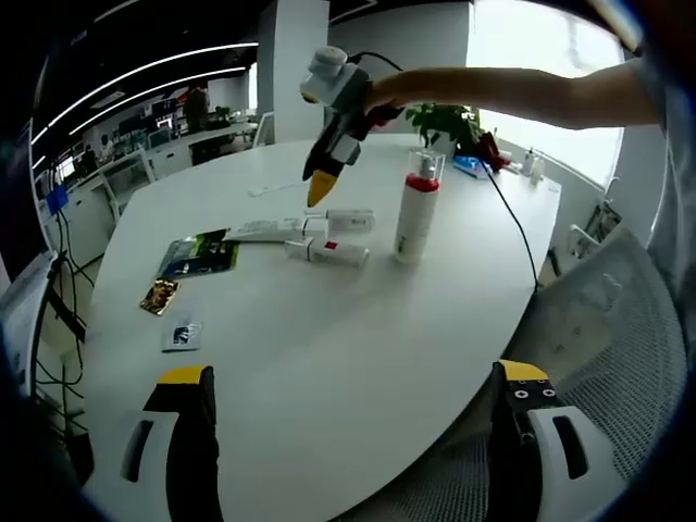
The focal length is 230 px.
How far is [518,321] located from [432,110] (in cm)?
94.9

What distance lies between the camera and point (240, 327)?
9.44 inches

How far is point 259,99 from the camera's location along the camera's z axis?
229.4 cm

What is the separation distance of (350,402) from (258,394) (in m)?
0.09

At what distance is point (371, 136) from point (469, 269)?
116.1 centimetres

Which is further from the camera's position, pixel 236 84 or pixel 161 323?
pixel 236 84

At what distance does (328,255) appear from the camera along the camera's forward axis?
317 mm

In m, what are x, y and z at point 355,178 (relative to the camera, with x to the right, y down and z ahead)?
(0.006, -0.230, 0.614)

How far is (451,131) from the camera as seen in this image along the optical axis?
82.2 centimetres

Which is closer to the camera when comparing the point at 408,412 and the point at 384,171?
the point at 408,412

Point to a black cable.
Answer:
(513, 216)

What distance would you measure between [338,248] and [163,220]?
48.0 cm

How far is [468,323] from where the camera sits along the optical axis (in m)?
0.26

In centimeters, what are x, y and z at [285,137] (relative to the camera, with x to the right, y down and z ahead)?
(-84.6, -155.4, 250.5)

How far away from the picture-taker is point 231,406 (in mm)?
167

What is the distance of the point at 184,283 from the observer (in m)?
0.28

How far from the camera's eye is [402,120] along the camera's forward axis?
2.47 meters

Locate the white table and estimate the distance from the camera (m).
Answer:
(326, 348), 0.230 m

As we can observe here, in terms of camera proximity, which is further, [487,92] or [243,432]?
[487,92]
